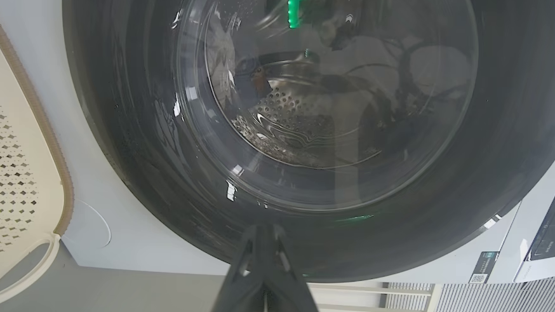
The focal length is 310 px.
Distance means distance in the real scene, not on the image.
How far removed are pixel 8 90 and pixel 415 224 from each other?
47.9cm

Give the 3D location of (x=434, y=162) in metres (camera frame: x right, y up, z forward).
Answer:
(0.162, -0.007, 0.320)

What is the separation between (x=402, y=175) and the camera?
34.2 centimetres

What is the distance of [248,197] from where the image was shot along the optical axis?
38.2 cm

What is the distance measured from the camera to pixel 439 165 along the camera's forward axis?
0.32 m

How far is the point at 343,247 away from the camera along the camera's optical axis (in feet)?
1.18

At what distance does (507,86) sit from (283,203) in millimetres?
256

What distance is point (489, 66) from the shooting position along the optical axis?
0.28 metres

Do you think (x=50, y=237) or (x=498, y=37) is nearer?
(x=498, y=37)

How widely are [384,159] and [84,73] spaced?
0.33 m

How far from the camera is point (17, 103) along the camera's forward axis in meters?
0.34

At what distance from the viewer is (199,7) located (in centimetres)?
31.0

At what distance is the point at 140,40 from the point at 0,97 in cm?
19.7

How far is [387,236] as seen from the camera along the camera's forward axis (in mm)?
347

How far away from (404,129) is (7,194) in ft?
1.63

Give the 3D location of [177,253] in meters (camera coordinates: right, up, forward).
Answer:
(-0.150, -0.147, 0.455)

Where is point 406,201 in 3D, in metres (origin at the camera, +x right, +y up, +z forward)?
(0.141, -0.050, 0.338)

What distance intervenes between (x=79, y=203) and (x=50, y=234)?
0.07 metres

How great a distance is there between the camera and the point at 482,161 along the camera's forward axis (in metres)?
0.30

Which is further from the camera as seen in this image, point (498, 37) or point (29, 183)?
point (29, 183)
